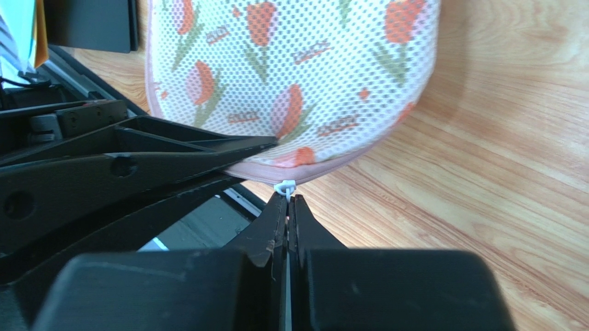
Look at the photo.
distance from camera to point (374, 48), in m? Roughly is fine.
~0.14 m
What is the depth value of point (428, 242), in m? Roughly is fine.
~0.18 m
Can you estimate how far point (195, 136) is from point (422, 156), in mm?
~128 mm
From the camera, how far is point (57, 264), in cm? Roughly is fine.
~9 cm
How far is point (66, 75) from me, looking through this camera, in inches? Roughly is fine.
~17 in
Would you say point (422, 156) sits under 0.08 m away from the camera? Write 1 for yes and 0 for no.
0
